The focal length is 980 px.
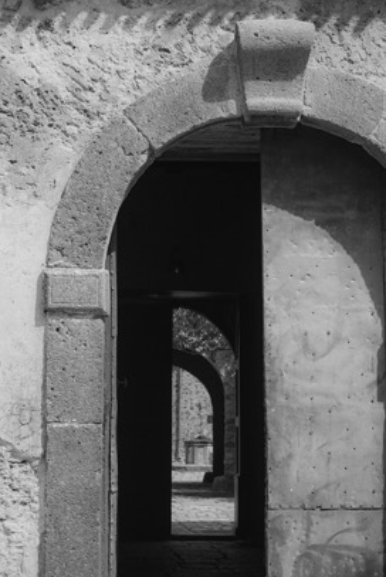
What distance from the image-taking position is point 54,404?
4217 millimetres

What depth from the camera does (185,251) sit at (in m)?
8.90

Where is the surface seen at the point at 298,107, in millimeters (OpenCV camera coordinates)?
(473, -814, 4391)

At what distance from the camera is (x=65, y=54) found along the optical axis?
4.43 metres

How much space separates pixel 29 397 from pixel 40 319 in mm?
344

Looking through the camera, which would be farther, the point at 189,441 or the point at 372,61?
the point at 189,441

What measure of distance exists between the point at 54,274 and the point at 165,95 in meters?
0.95

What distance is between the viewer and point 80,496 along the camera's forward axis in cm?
419

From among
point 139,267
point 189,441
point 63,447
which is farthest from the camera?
point 189,441

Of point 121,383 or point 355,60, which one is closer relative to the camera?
point 355,60

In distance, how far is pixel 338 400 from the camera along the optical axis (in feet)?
14.8

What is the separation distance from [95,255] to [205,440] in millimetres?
20999

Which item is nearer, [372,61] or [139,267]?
[372,61]

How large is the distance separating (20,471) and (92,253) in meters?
1.00

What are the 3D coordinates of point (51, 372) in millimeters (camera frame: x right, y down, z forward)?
(-612, 363, 4231)

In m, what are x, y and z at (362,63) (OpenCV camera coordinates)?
(0.78, -1.03, 4.49)

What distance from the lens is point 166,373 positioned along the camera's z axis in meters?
9.42

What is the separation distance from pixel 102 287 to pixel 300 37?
4.65 feet

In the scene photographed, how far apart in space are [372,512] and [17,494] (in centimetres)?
158

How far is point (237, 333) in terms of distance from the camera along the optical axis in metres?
9.25

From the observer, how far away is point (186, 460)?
2479 cm

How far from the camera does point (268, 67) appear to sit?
441 centimetres

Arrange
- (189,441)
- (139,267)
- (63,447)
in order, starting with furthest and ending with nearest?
(189,441) → (139,267) → (63,447)
